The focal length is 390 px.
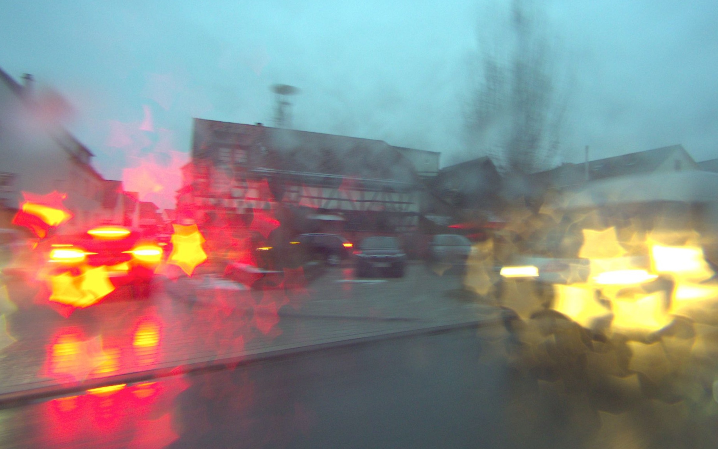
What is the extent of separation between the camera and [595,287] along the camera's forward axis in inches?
194

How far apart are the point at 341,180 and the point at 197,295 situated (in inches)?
937

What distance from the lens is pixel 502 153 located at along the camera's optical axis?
32.3 ft

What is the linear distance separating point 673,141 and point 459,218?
23.3 metres

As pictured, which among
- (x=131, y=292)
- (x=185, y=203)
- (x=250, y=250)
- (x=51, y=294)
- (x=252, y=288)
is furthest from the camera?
(x=185, y=203)

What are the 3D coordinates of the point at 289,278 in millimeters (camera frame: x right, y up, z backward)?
(-1820, -1353, -10014)

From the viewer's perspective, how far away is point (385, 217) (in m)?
27.3

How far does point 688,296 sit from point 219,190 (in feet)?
36.5

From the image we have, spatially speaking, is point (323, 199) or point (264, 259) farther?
point (323, 199)

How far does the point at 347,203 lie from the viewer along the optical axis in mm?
31915

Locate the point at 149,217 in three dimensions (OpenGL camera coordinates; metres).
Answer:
(-4.56, 0.15, -8.38)

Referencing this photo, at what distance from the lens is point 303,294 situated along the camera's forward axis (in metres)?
8.53

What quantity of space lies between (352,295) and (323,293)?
0.69 m

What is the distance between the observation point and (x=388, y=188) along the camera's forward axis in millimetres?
33378

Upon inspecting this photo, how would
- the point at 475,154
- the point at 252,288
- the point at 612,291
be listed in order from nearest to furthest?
the point at 612,291, the point at 252,288, the point at 475,154

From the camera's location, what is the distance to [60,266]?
750 cm

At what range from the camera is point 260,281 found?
9.71 metres

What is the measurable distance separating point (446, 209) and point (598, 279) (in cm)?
2701

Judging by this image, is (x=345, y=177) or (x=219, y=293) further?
(x=345, y=177)

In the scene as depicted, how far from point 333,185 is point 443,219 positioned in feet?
31.1

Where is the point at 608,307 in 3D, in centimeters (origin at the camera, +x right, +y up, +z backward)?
(312, -100, -481)

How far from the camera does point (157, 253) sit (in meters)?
8.25

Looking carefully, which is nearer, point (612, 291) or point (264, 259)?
point (612, 291)
